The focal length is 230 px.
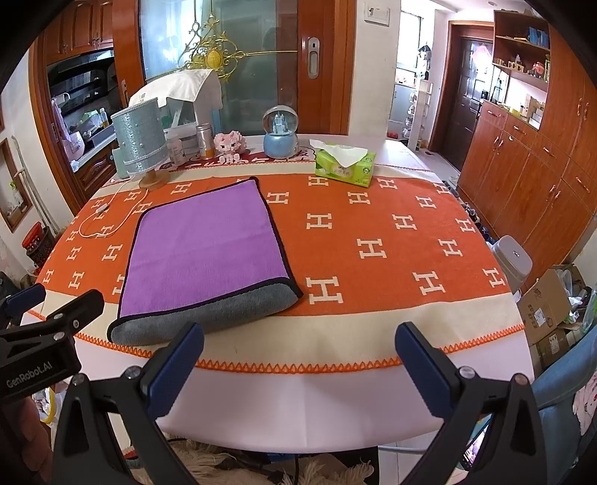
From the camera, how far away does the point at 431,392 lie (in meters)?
0.069

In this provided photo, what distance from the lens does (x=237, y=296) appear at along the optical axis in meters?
0.292

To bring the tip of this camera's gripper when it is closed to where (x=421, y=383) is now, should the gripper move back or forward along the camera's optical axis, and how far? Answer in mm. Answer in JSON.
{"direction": "back", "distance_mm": 51}

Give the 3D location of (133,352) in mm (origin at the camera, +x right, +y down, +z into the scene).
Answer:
(-238, 137, 240)

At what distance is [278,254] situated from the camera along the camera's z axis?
0.361 metres

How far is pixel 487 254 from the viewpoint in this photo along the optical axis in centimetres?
36.5

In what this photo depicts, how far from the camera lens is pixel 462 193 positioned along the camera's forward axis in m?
1.801

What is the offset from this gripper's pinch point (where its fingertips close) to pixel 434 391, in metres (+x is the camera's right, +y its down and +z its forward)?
(0.052, 0.017, -0.062)

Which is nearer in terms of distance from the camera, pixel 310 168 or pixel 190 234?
pixel 190 234

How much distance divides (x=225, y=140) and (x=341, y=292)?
526 mm

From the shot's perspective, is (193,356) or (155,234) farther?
(155,234)

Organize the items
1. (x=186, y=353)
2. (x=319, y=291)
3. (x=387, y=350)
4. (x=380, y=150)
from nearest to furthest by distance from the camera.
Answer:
1. (x=186, y=353)
2. (x=387, y=350)
3. (x=319, y=291)
4. (x=380, y=150)

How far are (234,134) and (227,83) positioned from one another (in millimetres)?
303

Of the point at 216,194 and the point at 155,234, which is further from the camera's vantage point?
the point at 216,194

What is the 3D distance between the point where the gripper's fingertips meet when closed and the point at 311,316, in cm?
17.0

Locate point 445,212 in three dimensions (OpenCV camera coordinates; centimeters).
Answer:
(34.4, -10.3, 45.1)

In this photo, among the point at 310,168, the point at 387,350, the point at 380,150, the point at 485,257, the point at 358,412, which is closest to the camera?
the point at 358,412

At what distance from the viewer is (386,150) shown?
0.683m

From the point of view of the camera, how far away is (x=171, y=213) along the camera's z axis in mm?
432

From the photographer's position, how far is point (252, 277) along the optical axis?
0.330m

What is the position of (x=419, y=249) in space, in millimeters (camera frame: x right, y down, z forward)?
(218, -12, 373)

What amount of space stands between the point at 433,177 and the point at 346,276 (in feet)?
1.563

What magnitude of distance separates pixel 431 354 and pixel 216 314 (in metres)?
0.255

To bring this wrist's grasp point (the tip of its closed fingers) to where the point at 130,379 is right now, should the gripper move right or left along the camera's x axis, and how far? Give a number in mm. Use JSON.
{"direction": "left", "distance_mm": 66}

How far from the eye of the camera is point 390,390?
224 millimetres

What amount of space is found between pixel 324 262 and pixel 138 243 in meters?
0.367

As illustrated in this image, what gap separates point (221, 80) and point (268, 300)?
0.793m
